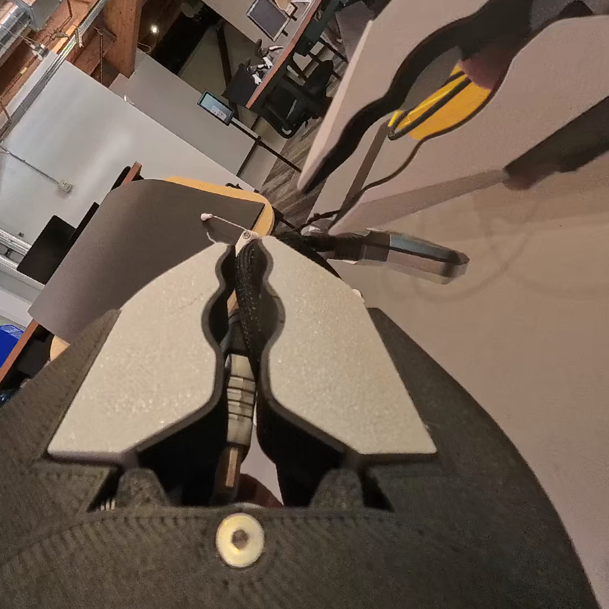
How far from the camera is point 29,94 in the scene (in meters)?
3.660

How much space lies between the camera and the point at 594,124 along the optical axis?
0.112 m

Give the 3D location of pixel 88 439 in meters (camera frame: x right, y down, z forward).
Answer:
(-0.037, 0.023, 0.062)

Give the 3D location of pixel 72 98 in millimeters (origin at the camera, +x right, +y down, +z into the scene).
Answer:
(-2803, -2485, 4037)

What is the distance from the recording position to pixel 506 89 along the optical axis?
0.387 feet

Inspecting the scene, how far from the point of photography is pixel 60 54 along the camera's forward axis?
3.896 metres

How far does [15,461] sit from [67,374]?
18mm

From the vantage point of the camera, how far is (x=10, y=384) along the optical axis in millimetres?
1511

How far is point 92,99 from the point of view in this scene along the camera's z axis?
4.146 m

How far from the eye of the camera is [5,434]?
0.060 meters

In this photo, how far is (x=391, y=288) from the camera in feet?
1.641

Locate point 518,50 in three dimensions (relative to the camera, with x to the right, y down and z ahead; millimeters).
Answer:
(58, -72, 114)

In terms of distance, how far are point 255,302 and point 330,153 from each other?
69 mm

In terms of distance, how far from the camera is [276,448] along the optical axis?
0.075 metres

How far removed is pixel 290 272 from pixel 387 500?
6.1cm
